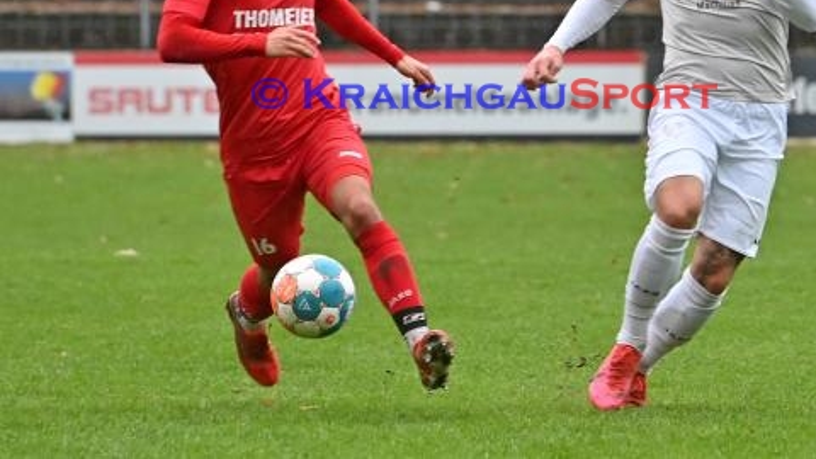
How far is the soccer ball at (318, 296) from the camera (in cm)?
1500.0
